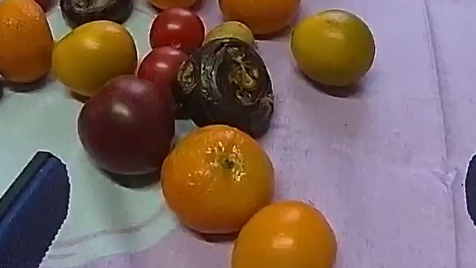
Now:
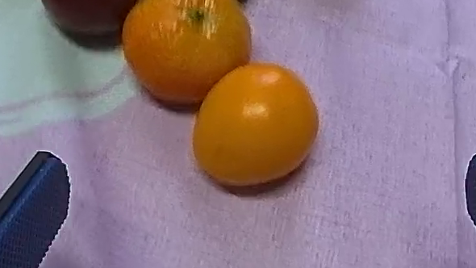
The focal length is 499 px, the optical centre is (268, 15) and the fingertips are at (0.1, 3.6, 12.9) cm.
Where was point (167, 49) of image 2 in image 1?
[203, 194]
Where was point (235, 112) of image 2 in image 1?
[266, 245]
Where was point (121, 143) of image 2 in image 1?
out of view
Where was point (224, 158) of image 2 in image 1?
out of view
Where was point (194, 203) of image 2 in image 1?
out of view
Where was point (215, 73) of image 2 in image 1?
[246, 212]
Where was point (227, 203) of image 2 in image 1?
out of view
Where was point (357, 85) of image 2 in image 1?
[368, 206]
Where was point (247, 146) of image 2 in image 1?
out of view
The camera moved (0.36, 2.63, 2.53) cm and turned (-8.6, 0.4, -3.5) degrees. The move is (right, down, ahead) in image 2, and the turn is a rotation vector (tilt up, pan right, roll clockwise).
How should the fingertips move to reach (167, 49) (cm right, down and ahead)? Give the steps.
Same point in image 1: (203, 194)
Lens distortion: too large to triangulate
Depth by eye ≈ 15.5 cm
Right of the camera = (x - centre x) × depth / focal length = (167 - 268) × 15.5 / 499 = -3.1 cm
Down from the camera = (y - centre y) × depth / focal length = (49 - 15) × 15.5 / 499 = 1.1 cm
From the fingertips = (right, down, depth) - fingertips = (-3.1, 1.1, 15.5) - (0.1, 3.6, 12.9) = (-3.2, -2.5, 2.6) cm
Would the fingertips close on that exact spot? no
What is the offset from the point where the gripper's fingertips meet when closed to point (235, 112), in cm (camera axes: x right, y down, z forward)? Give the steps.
Same point in image 1: (266, 245)
Lens distortion: too large to triangulate
Depth by eye ≈ 13.8 cm
Right of the camera = (x - centre x) × depth / focal length = (235 - 268) × 13.8 / 499 = -0.9 cm
Down from the camera = (y - centre y) × depth / focal length = (112 - 15) × 13.8 / 499 = 2.7 cm
From the fingertips = (right, down, depth) - fingertips = (-0.9, 2.7, 13.8) - (0.1, 3.6, 12.9) = (-1.0, -0.9, 0.9) cm
Would the fingertips close on that exact spot? maybe
